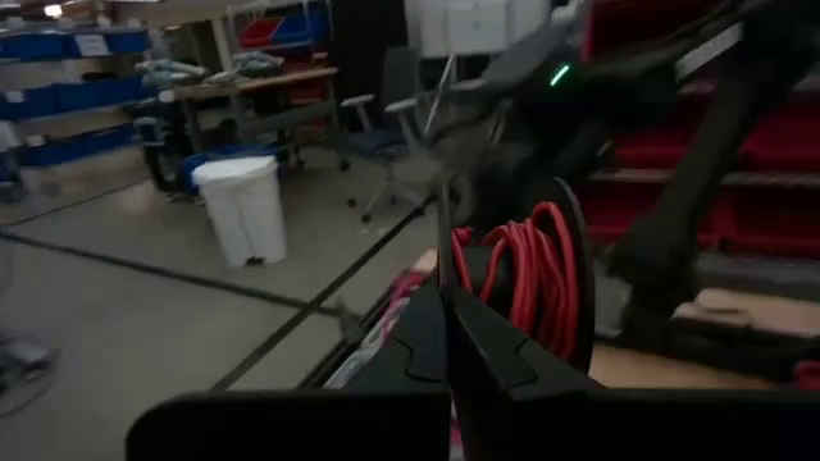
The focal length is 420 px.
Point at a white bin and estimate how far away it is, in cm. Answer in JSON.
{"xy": [237, 183], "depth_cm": 228.2}
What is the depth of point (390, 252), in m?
2.54
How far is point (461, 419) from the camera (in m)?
0.08
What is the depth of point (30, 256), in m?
2.96
